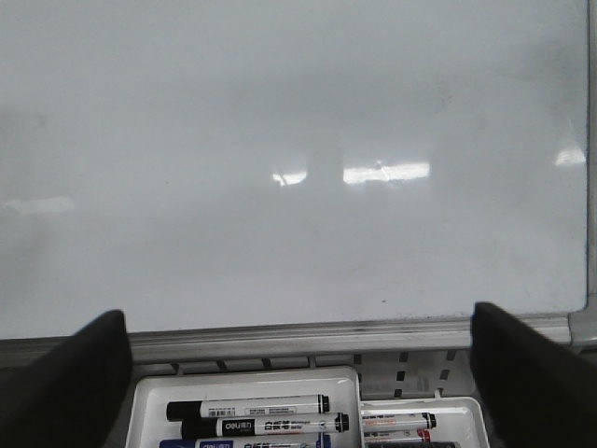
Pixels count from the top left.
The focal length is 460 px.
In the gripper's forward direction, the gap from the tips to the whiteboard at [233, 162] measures 0.162 m.
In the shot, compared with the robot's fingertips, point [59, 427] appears lower.
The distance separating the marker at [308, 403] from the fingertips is 0.314 m.
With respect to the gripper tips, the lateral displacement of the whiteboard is 0.038 m to the left.
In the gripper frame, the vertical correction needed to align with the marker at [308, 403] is 0.225 m down.
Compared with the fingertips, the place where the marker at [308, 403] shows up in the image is lower.
